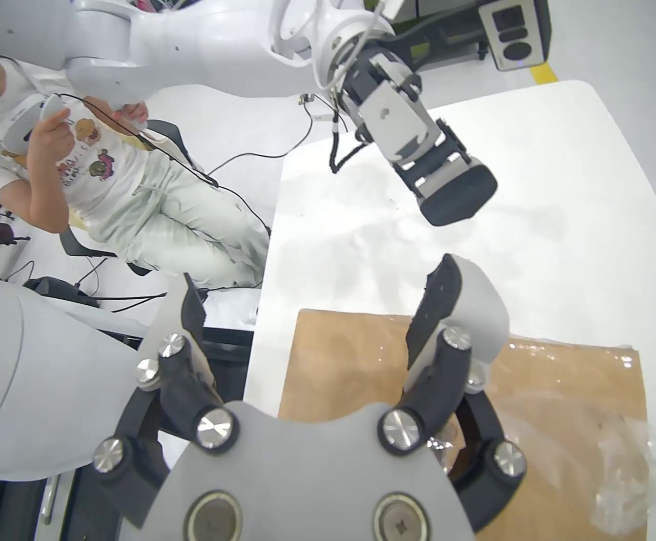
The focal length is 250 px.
(1) Which of these is closer to the viewer: point (385, 351) or point (64, 417)?
Solution: point (385, 351)
(2) Distance of point (64, 417) relative to point (112, 296)? Report lengths in cm.
Solution: 164.6
(3) Point (285, 131) — depth? Report lengths in cm.
Solution: 160.7
(4) Point (166, 67) — depth? Report lengths in cm.
Solution: 27.9
(5) Tell me how far into the scene point (497, 145) sits, measured from the camera. Report lengths in cm.
Solution: 38.7
(6) Which of the two, point (467, 21) or point (112, 296), is further from the camera?
Solution: point (112, 296)
